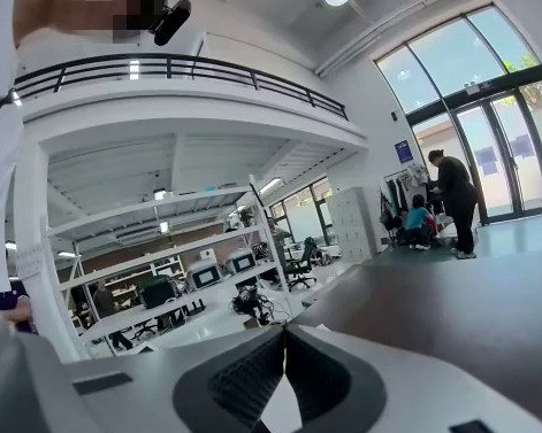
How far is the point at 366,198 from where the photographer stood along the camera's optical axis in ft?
13.588

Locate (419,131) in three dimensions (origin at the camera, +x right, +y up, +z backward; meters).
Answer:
(3.249, 2.034, -2.996)

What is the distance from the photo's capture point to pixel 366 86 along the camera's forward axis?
3.528 meters

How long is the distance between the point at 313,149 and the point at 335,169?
113.6 centimetres

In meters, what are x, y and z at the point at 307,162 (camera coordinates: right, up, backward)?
(1.011, 1.529, -4.764)

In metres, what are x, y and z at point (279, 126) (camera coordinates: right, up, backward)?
(0.098, 1.245, -2.314)

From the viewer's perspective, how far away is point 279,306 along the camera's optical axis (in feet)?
5.782

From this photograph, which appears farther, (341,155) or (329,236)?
(329,236)

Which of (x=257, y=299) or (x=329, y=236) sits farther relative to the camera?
(x=329, y=236)

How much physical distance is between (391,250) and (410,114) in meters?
3.182

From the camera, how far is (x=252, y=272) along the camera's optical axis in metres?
1.693

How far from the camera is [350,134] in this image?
11.338ft

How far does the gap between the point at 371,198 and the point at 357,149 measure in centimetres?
125.2

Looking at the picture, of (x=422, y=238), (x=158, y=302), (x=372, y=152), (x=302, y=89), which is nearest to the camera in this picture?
(x=158, y=302)

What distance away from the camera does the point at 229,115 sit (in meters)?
1.907

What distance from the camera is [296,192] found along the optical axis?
611.0cm

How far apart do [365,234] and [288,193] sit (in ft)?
10.408

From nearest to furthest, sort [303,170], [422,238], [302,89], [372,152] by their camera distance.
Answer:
[422,238]
[302,89]
[372,152]
[303,170]

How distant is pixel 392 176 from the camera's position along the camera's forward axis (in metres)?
3.393

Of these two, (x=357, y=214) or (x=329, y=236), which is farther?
(x=329, y=236)

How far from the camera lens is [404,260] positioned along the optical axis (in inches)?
95.88

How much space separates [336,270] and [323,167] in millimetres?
2962

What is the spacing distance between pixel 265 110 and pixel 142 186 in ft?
8.641
